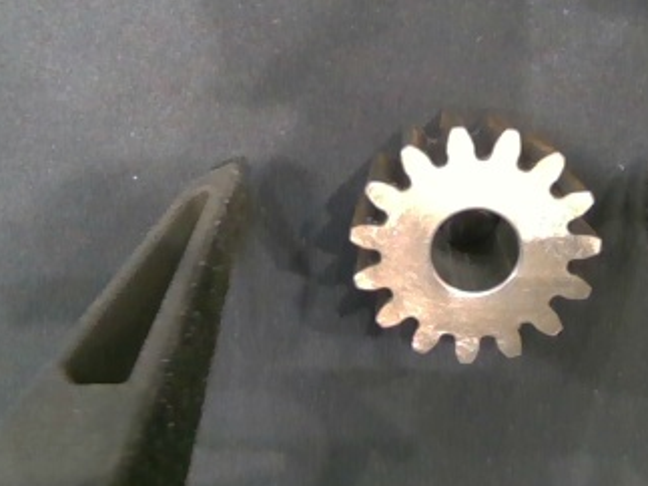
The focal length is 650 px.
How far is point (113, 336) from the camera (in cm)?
8.8
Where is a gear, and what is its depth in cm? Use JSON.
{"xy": [474, 241], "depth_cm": 12.1}
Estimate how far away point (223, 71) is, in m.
0.124
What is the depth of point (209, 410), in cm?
14.6
